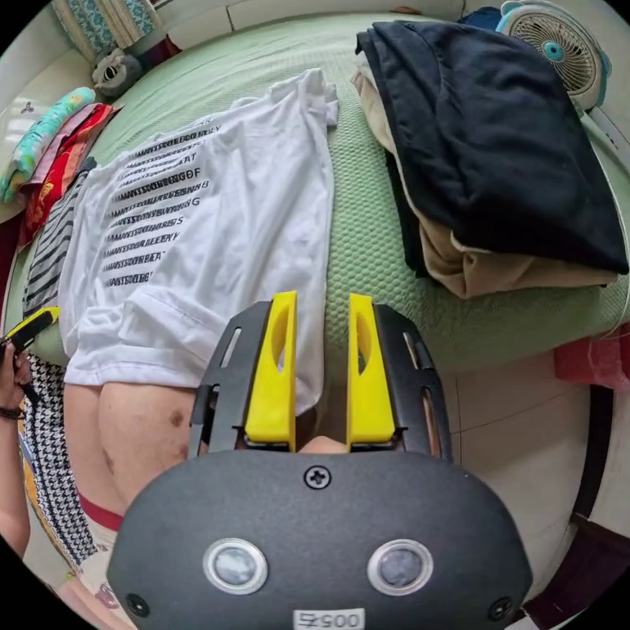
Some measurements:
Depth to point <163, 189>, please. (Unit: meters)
About 0.264 meters from the camera.
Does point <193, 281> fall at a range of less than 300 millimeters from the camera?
yes
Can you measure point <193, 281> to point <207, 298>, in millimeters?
Estimated: 25 millimeters.
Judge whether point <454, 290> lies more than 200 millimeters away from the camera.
no
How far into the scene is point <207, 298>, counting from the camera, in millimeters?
Somewhere near 207 millimeters.
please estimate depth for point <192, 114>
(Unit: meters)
I'd estimate 0.300 meters.
